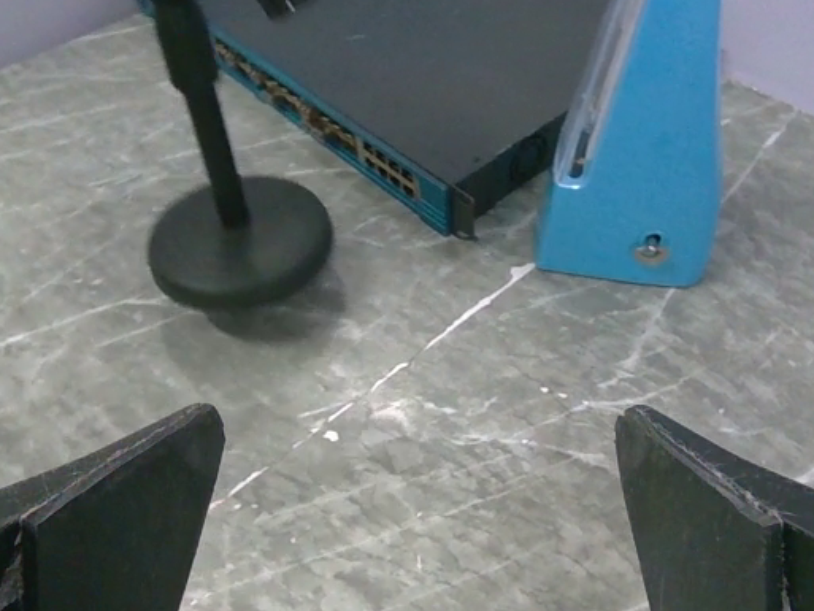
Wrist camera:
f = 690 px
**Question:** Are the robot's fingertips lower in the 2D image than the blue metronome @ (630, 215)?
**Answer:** Yes.

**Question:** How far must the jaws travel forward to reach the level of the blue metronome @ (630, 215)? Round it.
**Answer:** Estimated 23 centimetres.

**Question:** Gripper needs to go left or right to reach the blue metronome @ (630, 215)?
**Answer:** I'd say right.

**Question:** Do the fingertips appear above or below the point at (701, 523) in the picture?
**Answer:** In the picture, the fingertips are above the point at (701, 523).

